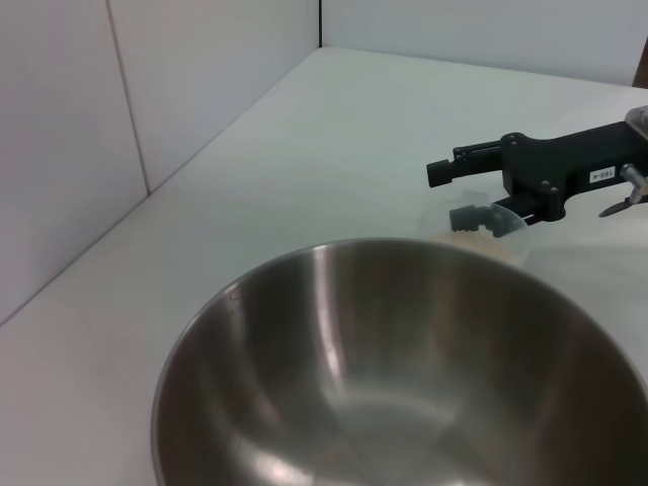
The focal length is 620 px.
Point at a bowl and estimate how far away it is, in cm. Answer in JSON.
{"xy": [405, 376], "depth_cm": 39.2}
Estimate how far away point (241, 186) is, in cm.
58.0
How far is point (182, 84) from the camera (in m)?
0.578
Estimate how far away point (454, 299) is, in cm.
38.2
